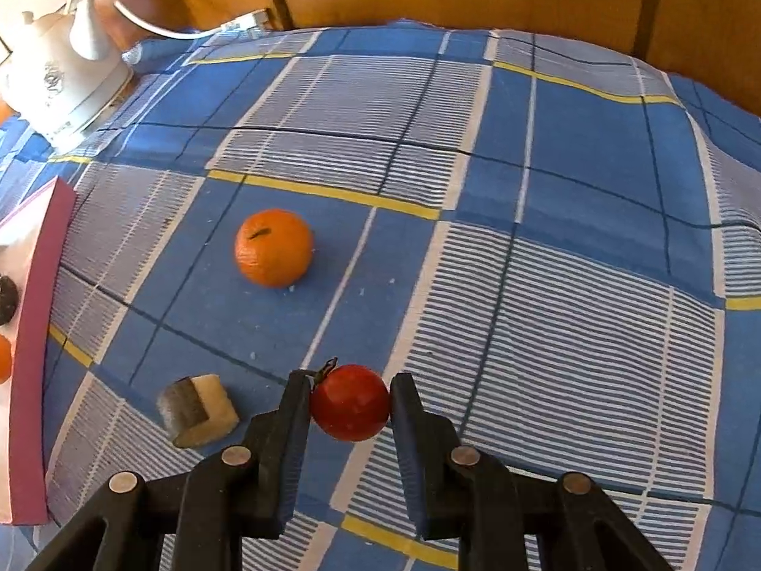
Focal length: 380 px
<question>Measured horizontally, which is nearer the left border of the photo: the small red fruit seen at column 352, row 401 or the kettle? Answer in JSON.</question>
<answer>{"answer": "the kettle"}</answer>
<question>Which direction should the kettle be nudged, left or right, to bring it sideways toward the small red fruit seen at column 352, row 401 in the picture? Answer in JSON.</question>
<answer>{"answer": "right"}</answer>
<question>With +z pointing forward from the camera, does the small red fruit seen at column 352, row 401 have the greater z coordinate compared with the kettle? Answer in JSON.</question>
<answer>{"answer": "no"}</answer>
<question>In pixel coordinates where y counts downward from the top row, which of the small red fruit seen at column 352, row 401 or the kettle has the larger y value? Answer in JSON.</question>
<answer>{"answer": "the small red fruit"}</answer>
